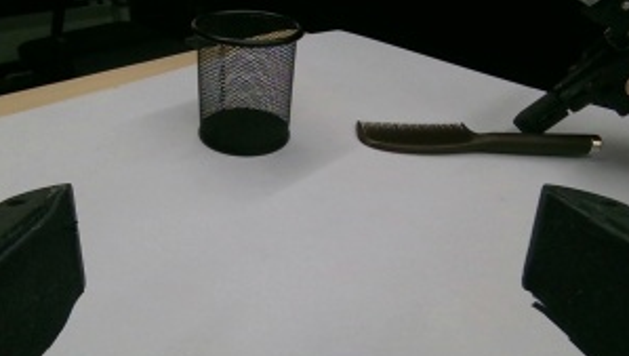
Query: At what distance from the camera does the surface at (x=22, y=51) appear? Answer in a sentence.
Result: The surface at (x=22, y=51) has a depth from the camera of 116.2 cm.
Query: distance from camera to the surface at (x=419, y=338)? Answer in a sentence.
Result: The surface at (x=419, y=338) is at a depth of 24.9 cm.
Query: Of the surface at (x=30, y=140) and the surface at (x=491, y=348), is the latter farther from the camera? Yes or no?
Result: no
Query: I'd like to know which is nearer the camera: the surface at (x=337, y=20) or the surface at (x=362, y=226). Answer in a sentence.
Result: The nearer to the camera, of the surface at (x=337, y=20) and the surface at (x=362, y=226), is the surface at (x=362, y=226).
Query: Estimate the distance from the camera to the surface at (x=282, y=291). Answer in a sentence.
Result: From the viewpoint of this photo, the surface at (x=282, y=291) is 26.6 cm away.
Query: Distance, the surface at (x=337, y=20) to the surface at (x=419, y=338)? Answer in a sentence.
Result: Going straight from the surface at (x=337, y=20) to the surface at (x=419, y=338) covers 145.7 cm.
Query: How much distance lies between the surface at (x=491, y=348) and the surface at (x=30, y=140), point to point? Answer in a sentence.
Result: Between the surface at (x=491, y=348) and the surface at (x=30, y=140), the distance is 38.2 cm.
